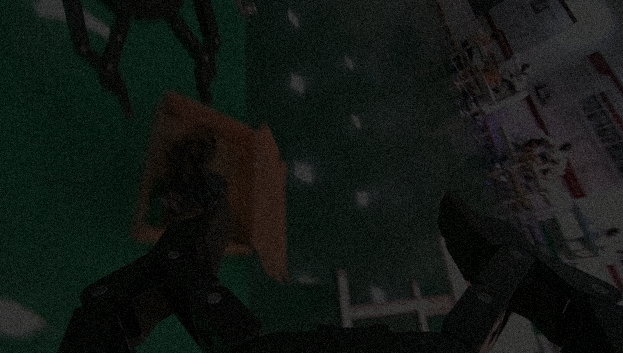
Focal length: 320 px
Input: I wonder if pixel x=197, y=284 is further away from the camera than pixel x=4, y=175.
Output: No
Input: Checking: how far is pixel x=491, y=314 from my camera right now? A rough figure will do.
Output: About 7 cm
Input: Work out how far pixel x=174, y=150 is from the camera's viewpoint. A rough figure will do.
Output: About 55 cm
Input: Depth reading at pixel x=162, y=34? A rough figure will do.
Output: About 61 cm
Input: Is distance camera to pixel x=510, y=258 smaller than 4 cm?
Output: No
